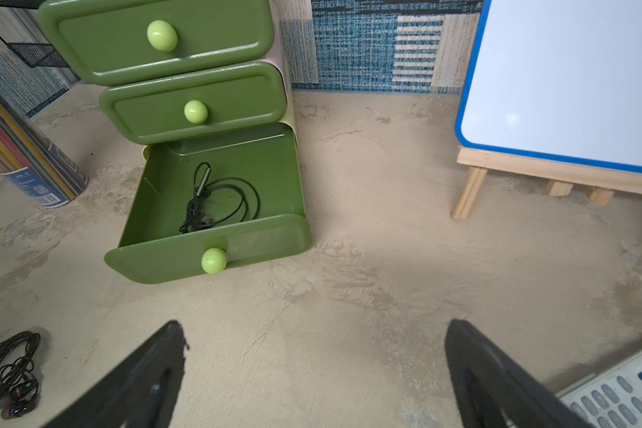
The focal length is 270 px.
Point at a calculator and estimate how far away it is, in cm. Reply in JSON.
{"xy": [628, 393], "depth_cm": 19.5}
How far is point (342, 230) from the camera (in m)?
0.33
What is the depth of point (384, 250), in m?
0.30
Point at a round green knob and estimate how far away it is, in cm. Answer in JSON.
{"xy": [163, 36], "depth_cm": 24.5}
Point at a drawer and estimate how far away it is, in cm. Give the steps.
Position in the image: (238, 94)
Opposite edges: (110, 119), (283, 88)
Size in the image = sqrt((283 - 110)^2 + (119 - 88)^2) = 176 px
Physical size ≈ 20.0 cm
Depth = focal length * physical size / size in the image = 270 * 20.0 / 176 = 30.7 cm
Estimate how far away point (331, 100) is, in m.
0.50
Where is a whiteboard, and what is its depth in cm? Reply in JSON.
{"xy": [587, 84], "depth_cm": 21.9}
